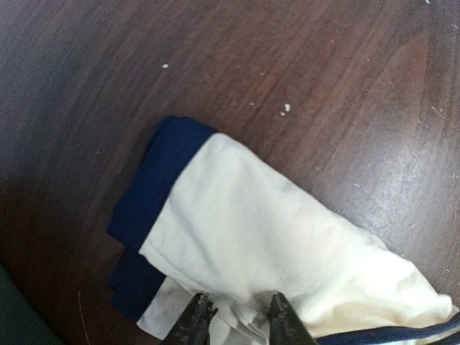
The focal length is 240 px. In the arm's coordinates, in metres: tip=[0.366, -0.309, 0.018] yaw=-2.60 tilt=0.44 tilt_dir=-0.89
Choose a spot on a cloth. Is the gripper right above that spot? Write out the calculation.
Cloth: at (227, 229)
Spot straight below the gripper: (239, 305)
Offset right in the image ≈ -0.003 m
Offset up in the image ≈ 0.036 m
Image right, in the arm's axes = (cos(yaw), sin(yaw)) = (cos(-2.60), sin(-2.60)) = (-0.857, -0.516)
Image up, in the arm's axes = (-sin(yaw), cos(yaw)) = (0.516, -0.857)
Move = offset right × image right + offset up × image up = -0.003 × (-0.857, -0.516) + 0.036 × (0.516, -0.857) = (0.021, -0.029) m
Goal = tip + move = (0.366, -0.309) + (0.021, -0.029) = (0.387, -0.338) m
Distance to move = √(0.021² + (-0.029)²) = 0.036 m
Lined up (within 0.02 m)? 0.036 ≥ 0.02, so no
